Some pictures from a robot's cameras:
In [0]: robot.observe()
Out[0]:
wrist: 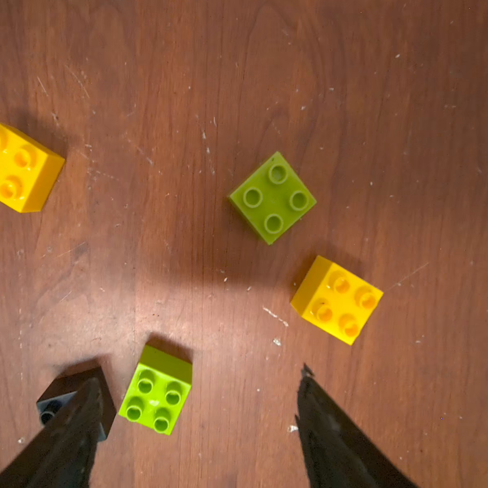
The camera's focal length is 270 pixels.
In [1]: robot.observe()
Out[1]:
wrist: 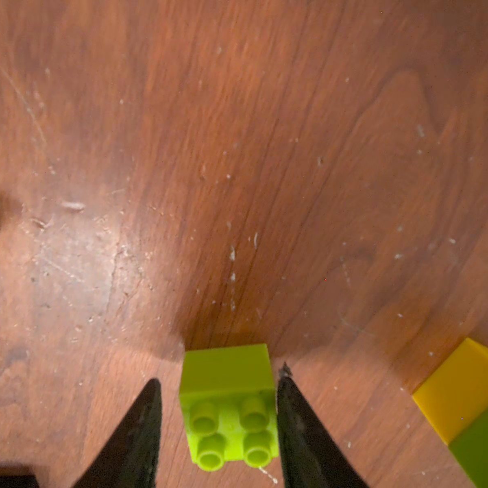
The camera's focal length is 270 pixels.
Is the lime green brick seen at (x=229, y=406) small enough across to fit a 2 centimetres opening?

No.

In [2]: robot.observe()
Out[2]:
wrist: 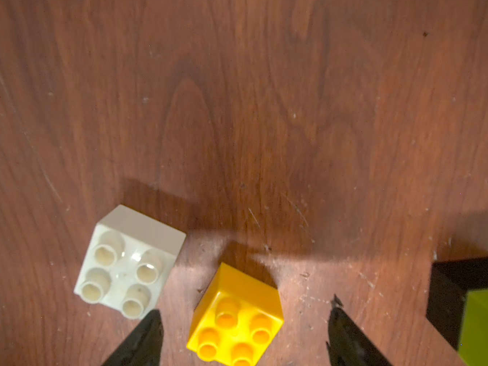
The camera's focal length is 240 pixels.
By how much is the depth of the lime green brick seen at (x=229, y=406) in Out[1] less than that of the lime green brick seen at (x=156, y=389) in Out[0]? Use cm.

6.0

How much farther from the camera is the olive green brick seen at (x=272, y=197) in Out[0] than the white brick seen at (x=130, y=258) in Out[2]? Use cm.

4.2

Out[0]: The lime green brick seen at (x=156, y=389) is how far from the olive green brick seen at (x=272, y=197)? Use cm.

11.3

